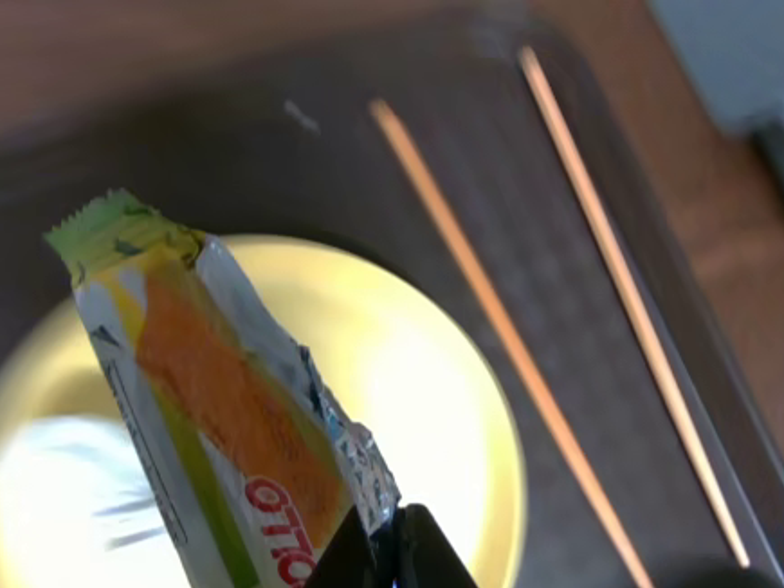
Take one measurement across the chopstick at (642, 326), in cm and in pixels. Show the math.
True size ~ 24.8 cm
Edge pixels: (524, 49), (746, 567)
Size in pixels = sqrt((746 - 524)**2 + (567 - 49)**2) = 564 px
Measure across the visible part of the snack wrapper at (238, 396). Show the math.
True size ~ 3.5 cm
Edge pixels: (134, 440), (312, 366)
Size in pixels = sqrt((312 - 134)**2 + (440 - 366)**2) = 193 px
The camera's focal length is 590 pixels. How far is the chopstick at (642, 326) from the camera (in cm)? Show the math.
Depth = focal length * true size / size in pixels = 590 * 24.8 / 564 = 25.9 cm
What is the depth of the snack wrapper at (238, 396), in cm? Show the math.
Depth = focal length * true size / size in pixels = 590 * 3.5 / 193 = 10.7 cm
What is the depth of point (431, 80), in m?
0.26
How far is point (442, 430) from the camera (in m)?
0.23
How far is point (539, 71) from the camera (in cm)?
26.8
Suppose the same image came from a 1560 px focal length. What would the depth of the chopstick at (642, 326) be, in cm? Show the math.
Depth = focal length * true size / size in pixels = 1560 * 24.8 / 564 = 68.6 cm
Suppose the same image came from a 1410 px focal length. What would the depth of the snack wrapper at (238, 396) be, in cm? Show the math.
Depth = focal length * true size / size in pixels = 1410 * 3.5 / 193 = 25.6 cm
